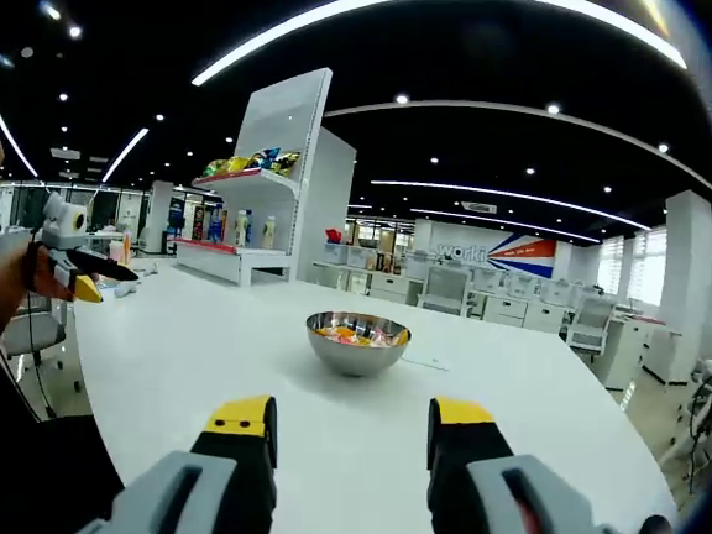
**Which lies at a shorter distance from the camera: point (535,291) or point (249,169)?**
point (249,169)

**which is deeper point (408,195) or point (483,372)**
point (408,195)

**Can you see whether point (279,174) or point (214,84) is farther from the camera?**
point (214,84)

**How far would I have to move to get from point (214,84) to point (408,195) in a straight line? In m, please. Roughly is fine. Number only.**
4.5

